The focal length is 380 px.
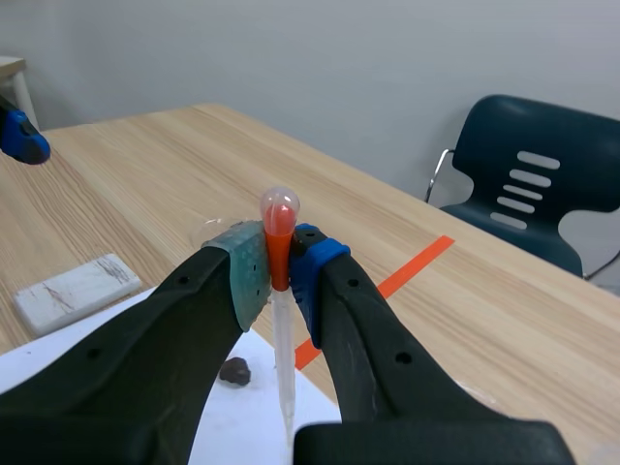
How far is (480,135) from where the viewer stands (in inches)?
41.26

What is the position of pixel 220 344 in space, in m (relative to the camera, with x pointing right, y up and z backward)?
(-0.024, -0.029, -0.097)

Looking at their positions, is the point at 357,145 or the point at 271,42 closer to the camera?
the point at 271,42

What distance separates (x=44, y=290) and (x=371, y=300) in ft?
1.35

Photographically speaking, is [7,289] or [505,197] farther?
[505,197]

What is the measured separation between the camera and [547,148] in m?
1.00

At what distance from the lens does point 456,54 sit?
3.328 ft

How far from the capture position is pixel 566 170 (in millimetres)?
1001

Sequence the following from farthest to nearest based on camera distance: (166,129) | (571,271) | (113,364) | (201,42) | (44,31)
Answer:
(44,31)
(201,42)
(571,271)
(166,129)
(113,364)

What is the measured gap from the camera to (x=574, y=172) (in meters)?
0.99

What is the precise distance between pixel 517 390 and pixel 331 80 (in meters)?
0.97

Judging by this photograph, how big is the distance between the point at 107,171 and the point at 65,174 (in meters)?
0.06

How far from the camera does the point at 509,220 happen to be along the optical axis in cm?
117.0

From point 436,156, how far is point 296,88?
1.580 feet

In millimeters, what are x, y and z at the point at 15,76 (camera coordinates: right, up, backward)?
(-976, 503, -1216)

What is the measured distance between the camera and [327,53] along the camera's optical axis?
3.495ft

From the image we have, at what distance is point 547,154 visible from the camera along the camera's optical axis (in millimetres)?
1010

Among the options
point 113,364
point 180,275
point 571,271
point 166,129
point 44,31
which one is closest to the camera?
point 113,364

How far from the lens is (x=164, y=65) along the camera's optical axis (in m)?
1.15

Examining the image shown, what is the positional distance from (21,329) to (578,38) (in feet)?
4.08

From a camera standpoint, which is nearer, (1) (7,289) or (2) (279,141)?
(1) (7,289)

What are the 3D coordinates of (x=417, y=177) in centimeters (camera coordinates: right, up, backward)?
(33.2, 17.3, -124.6)

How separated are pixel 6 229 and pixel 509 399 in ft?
1.96
